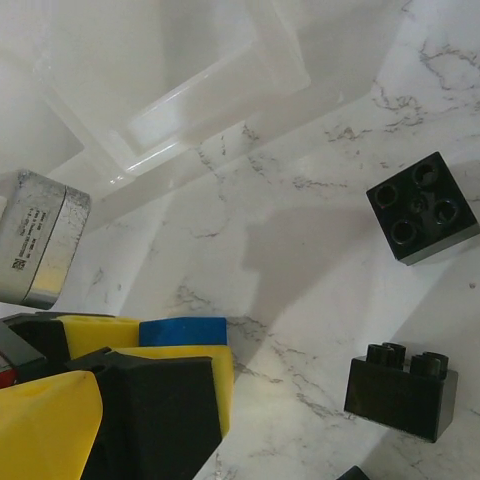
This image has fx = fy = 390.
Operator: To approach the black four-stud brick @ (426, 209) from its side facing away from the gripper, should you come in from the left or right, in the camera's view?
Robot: right
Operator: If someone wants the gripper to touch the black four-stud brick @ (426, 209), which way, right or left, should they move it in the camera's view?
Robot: right
